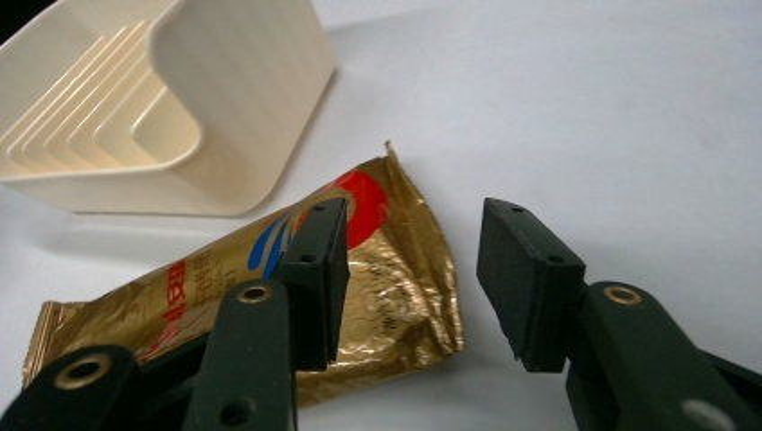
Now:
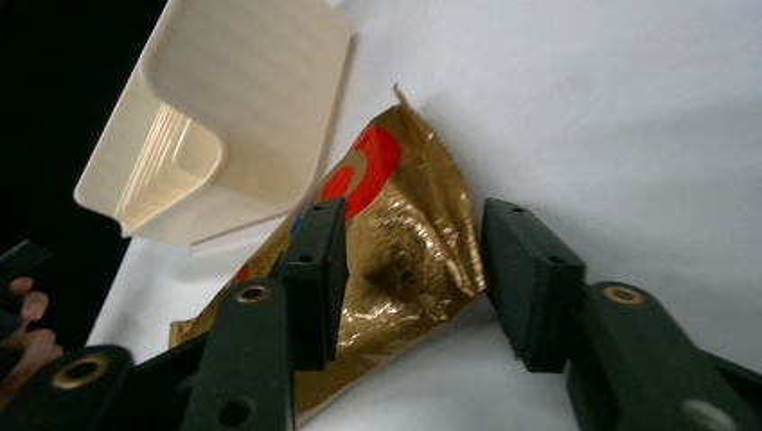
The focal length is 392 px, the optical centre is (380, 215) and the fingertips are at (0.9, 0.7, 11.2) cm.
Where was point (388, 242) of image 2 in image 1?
[374, 286]
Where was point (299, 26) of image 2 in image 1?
[296, 43]
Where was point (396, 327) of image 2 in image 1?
[370, 365]
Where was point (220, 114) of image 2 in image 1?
[205, 102]
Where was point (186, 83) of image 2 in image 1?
[185, 62]
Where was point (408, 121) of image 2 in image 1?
[396, 177]
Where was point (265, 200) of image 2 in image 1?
[214, 198]
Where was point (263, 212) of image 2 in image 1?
[201, 209]
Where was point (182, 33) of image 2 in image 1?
[198, 14]
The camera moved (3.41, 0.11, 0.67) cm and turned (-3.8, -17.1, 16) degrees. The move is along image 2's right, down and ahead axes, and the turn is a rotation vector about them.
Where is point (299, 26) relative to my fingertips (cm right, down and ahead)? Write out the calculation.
In image 1: (296, 43)
Lens distortion: small
Without the rotation = (296, 43) rotated by (3.8, 17.1, -16) degrees = (365, 32)
Parallax in x = 365 - 299 = 66 px
Pixels from centre = 365 - 380 = -15 px
Depth = (focal length * move right - pixels from centre * move ahead) / parallax = (392 * 3.41 - (-15) * 0.67) / 66 = (1336.72 - (-10.05)) / 66 = 1346.77 / 66 = 20.4 cm
Right of the camera = (x - centre x) * depth / focal length = (299 - 380) * 20.4 / 392 = -4.2 cm
Down from the camera = (y - centre y) * depth / focal length = (26 - 215) * 20.4 / 392 = -9.8 cm
Offset = (right, down, depth) - fingertips = (-4.2, -9.8, 20.4) - (0.9, 0.7, 11.2) = (-5.1, -10.5, 9.2) cm
Between the fingers? no
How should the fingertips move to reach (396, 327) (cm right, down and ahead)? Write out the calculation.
In image 1: (370, 365)
Lens distortion: small
Without the rotation = (370, 365) rotated by (3.8, 17.1, -16) degrees = (527, 323)
Parallax in x = 527 - 396 = 131 px
Pixels from centre = 527 - 380 = 147 px
Depth = (focal length * move right - pixels from centre * move ahead) / parallax = (392 * 3.41 - 147 * 0.67) / 131 = (1336.72 - 98.49) / 131 = 1238.23 / 131 = 9.5 cm
Right of the camera = (x - centre x) * depth / focal length = (396 - 380) * 9.5 / 392 = 0.4 cm
Down from the camera = (y - centre y) * depth / focal length = (327 - 215) * 9.5 / 392 = 2.7 cm
Offset = (right, down, depth) - fingertips = (0.4, 2.7, 9.5) - (0.9, 0.7, 11.2) = (-0.5, 2.0, -1.7) cm
Between the fingers? maybe
